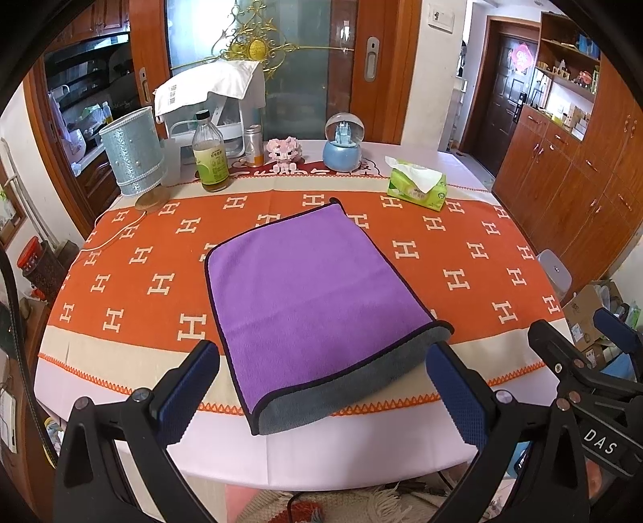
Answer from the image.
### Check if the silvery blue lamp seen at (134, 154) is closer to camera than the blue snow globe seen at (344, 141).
Yes

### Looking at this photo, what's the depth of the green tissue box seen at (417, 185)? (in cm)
Around 46.2 centimetres.

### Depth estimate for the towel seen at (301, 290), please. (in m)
Looks like 0.367 metres.

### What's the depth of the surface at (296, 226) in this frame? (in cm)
Depth: 45.1 centimetres.

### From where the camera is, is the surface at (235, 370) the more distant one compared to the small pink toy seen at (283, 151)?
No

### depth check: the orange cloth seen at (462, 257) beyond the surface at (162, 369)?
Yes

